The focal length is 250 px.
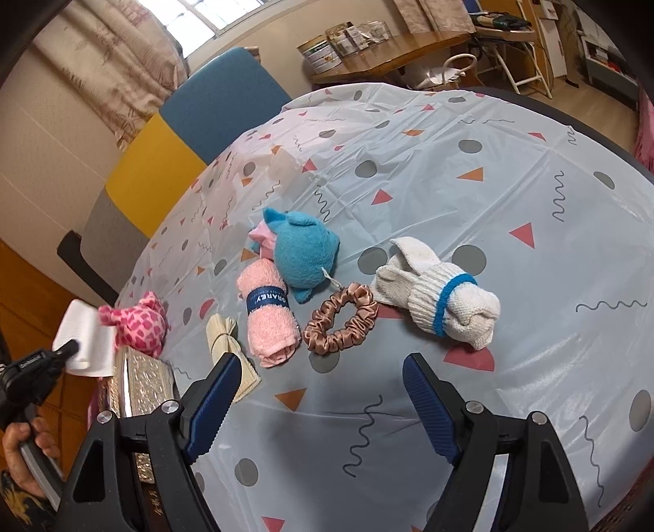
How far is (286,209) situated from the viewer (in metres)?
0.352

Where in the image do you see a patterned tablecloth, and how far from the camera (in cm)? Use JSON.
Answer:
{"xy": [470, 164], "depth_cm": 22.3}

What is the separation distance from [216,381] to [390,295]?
0.475ft

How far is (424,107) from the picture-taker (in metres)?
0.308

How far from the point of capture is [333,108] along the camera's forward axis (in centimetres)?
45.2

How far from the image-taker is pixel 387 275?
0.187 meters

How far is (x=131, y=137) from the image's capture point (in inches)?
27.72

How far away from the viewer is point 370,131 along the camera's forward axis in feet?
1.131

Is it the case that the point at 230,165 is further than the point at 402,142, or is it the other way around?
the point at 230,165

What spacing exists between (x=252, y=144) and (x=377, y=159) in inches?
12.51

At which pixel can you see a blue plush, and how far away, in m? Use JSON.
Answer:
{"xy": [305, 256], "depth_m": 0.220}

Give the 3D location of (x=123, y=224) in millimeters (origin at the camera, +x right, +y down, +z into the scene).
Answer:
(-801, -249, 758)

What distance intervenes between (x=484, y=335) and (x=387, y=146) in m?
0.282

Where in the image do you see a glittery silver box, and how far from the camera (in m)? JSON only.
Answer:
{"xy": [141, 375], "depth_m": 0.261}

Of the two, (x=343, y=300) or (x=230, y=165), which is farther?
(x=230, y=165)

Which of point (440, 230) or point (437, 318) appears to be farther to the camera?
point (440, 230)

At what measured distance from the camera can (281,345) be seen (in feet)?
0.711

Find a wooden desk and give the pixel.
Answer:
(388, 53)

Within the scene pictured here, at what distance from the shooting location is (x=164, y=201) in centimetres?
76.2

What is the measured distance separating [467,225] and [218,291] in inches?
13.31

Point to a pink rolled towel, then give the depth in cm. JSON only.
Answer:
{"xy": [270, 315], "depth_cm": 23.4}

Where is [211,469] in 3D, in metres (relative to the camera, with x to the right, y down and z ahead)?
(-0.126, 0.211, 0.211)

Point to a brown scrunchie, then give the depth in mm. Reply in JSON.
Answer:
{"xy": [341, 319], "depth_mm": 227}
